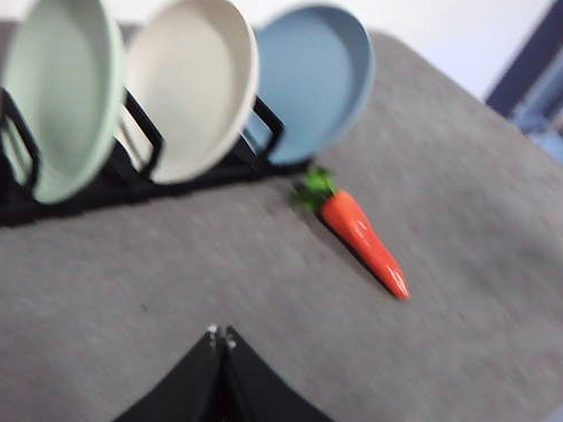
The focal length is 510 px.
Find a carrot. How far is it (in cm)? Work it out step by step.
Position in the image: (340, 211)
Endpoints: (307, 181), (403, 274)
Span in the image = sqrt((403 - 307)^2 + (274 - 181)^2) = 134 px
True span ≈ 14.9 cm
Depth = focal length * true span / span in the image = 510 * 14.9 / 134 = 56.7 cm
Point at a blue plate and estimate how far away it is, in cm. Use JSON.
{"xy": [317, 56], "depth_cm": 61.3}
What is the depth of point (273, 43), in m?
0.629
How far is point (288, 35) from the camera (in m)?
0.624
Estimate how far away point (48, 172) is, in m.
0.489
